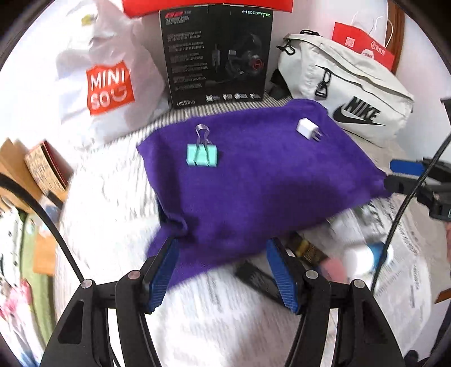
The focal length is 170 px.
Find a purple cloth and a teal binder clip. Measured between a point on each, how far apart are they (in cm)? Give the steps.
Purple cloth: at (254, 181), depth: about 22.6 cm
Teal binder clip: at (202, 157), depth: about 23.7 cm
Difference in the image plane: about 7.8 cm
Depth difference = 23.7 - 22.6 = 1.1 cm
Distance = sqrt(difference in the image plane^2 + depth difference^2) = sqrt(7.8^2 + 1.1^2) = 7.9 cm
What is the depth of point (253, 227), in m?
0.192
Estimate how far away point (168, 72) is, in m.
0.262
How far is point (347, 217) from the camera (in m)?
0.198
